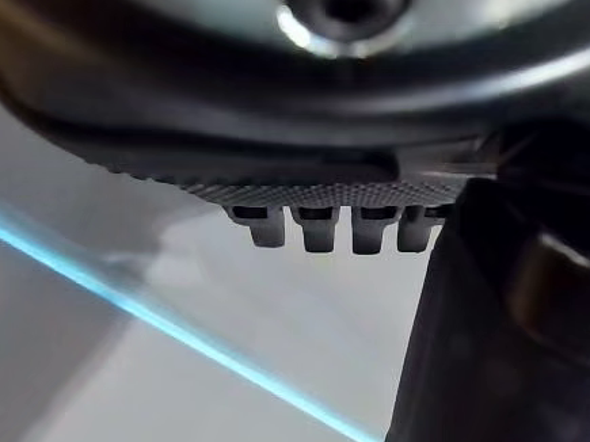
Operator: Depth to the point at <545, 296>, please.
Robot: Estimated at 39mm.
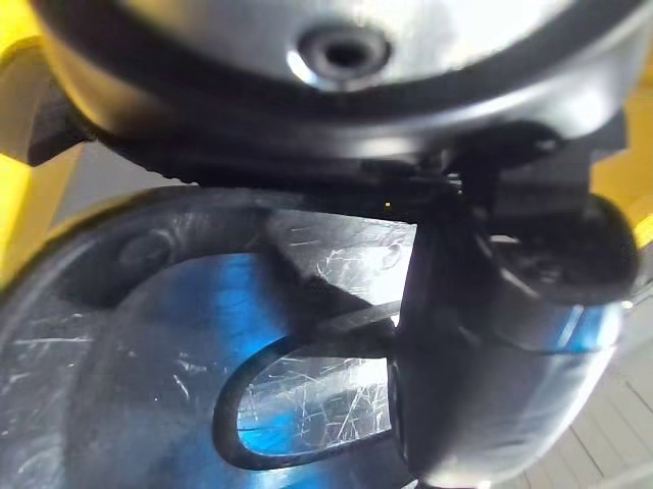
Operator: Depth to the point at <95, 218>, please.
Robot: Estimated at 64mm.
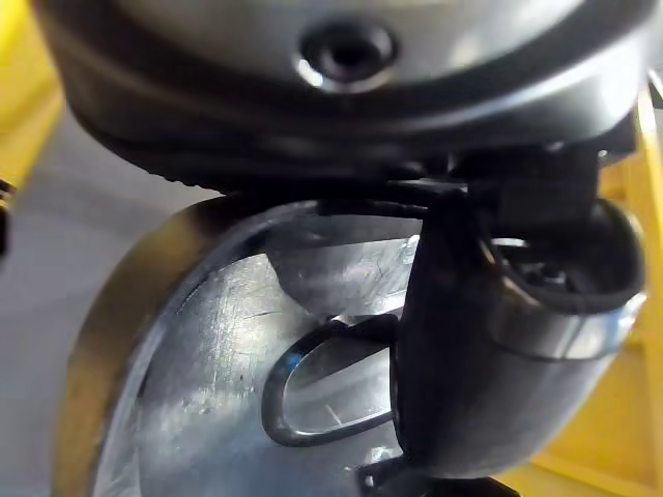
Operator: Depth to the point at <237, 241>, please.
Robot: Estimated at 67mm.
